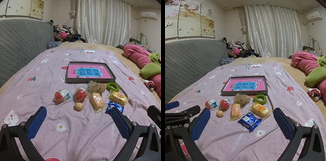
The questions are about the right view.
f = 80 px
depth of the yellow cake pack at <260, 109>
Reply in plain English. Close to 30.5cm.
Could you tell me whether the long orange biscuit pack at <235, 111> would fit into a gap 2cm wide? nope
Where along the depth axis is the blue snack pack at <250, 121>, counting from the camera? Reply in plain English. It's about 26.3cm away.
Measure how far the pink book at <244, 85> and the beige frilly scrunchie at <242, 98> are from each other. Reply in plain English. Looks like 22.2cm.
